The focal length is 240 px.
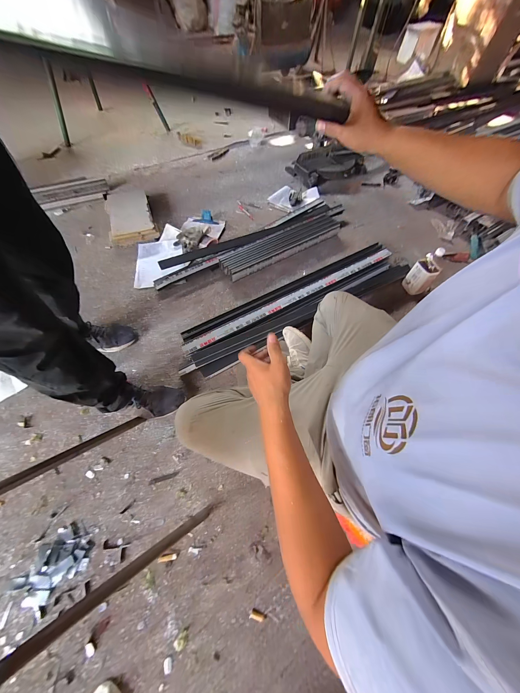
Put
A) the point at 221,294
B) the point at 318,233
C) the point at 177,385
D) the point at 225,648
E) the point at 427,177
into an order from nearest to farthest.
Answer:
the point at 427,177 → the point at 225,648 → the point at 177,385 → the point at 221,294 → the point at 318,233

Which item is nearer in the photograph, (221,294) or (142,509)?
(142,509)

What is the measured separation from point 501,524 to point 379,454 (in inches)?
4.13

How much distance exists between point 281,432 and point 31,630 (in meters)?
0.791

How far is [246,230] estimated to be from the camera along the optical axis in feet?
4.289

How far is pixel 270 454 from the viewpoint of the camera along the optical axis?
34.4 centimetres

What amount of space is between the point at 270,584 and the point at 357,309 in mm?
755

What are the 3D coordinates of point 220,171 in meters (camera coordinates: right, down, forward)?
(-0.258, -1.138, 1.590)

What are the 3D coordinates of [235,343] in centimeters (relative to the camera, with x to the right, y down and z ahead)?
(-8.6, -1.0, 87.4)

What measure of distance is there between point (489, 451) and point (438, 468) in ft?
0.112

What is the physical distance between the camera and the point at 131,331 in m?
0.934

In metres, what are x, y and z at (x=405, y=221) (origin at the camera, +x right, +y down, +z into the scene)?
(0.860, -0.741, 1.442)

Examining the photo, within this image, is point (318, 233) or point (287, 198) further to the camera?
point (287, 198)

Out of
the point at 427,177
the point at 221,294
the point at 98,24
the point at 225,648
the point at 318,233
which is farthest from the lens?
the point at 98,24

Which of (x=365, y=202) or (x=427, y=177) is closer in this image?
(x=427, y=177)

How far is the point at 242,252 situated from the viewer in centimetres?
114.0

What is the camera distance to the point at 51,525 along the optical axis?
650 mm

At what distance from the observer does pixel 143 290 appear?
106.4 centimetres

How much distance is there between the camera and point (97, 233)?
126.3 centimetres

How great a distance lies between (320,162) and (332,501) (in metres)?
1.820

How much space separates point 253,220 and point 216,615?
61.50 inches

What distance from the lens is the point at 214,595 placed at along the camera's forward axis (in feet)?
1.959

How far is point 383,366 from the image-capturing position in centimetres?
31.2
